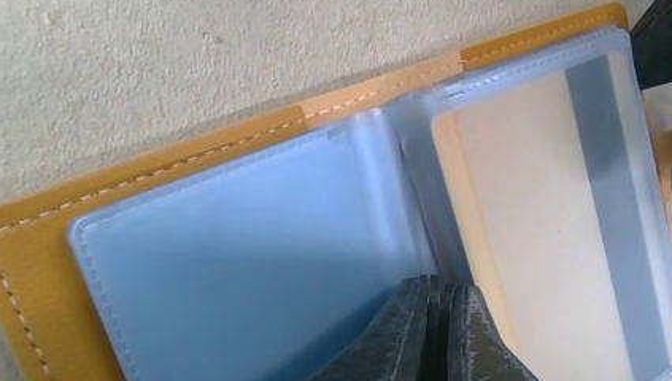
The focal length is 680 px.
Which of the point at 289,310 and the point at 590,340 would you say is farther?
the point at 590,340

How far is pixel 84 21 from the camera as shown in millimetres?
121

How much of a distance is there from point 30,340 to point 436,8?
10.1 centimetres

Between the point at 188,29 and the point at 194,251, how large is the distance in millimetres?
39

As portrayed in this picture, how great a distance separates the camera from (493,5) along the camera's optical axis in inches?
6.31

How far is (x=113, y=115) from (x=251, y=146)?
0.076 ft

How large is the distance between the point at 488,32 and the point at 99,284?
10.0 cm

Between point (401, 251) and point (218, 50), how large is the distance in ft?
0.172

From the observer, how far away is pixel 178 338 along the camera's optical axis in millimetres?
121

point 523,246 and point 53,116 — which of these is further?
point 523,246

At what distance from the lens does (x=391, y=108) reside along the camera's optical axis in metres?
0.140

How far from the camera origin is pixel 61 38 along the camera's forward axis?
11.9 centimetres

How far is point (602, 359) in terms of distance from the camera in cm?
16.0

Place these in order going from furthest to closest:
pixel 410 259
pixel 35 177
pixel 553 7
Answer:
1. pixel 553 7
2. pixel 410 259
3. pixel 35 177

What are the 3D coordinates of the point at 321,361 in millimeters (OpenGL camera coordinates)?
(-2, -33, -134)

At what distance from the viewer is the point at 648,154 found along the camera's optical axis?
157mm

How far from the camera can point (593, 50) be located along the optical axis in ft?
0.486

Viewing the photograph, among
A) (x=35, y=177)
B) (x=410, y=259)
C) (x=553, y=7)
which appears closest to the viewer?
(x=35, y=177)

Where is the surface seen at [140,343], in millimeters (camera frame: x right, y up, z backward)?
(-30, -25, -118)

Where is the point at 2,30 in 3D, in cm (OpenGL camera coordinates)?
(-5.0, 2.4, -11.6)

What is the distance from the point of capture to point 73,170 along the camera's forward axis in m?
0.122

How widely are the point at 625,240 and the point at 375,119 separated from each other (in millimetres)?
71
